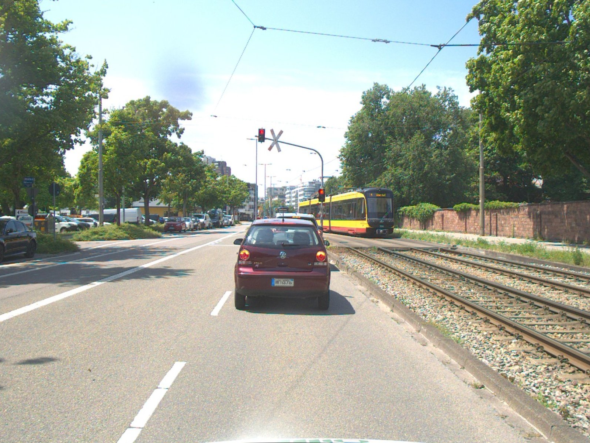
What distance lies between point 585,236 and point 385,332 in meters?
24.4

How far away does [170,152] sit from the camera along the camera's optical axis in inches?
2220

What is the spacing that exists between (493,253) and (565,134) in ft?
20.8

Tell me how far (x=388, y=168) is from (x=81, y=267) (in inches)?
2283

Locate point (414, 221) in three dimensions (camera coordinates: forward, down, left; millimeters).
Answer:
(66040, -32, -13258)

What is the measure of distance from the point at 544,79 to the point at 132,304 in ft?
68.4

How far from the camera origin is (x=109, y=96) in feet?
91.3

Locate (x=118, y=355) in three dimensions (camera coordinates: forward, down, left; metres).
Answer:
(6.51, 1.40, 1.93)

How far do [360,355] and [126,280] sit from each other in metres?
8.62

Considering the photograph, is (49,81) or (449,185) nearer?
(49,81)

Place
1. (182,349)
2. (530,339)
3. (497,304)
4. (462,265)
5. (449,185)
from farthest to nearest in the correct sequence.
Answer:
(449,185) > (462,265) > (497,304) > (530,339) > (182,349)

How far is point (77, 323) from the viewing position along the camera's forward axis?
329 inches

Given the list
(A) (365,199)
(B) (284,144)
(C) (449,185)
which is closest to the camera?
(B) (284,144)

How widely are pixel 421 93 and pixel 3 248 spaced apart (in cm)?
6415

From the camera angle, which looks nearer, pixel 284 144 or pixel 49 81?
pixel 49 81

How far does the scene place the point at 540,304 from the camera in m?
11.2

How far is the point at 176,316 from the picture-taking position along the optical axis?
355 inches

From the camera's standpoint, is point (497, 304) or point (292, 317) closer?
point (292, 317)

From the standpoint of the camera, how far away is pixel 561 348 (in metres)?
7.11

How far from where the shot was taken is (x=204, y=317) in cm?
905

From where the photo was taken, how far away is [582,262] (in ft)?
58.2

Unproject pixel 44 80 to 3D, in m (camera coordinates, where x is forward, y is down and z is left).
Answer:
(25.54, -5.77, 10.78)

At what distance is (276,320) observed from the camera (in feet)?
29.2
